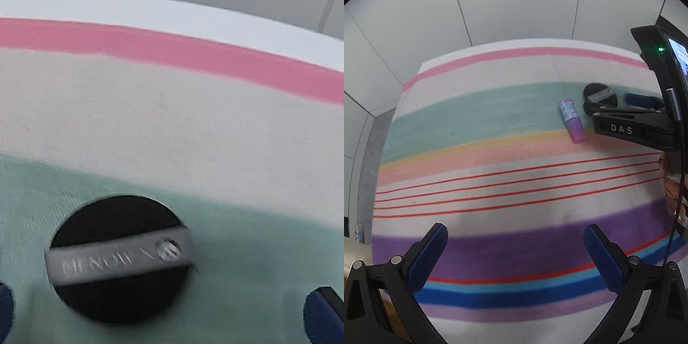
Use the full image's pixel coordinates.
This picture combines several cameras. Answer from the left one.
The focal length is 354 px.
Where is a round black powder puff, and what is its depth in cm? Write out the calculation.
Position in the image: (118, 260)
Edge pixels: (46, 261), (191, 257)
Size in the image = sqrt((191 - 46)^2 + (261 - 257)^2) = 145 px
True size ≈ 5.3 cm
Distance = focal length * true size / size in the image = 354 * 5.3 / 145 = 12.9 cm
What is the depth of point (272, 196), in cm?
15.4
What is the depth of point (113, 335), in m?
0.12
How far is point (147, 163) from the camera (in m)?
0.16
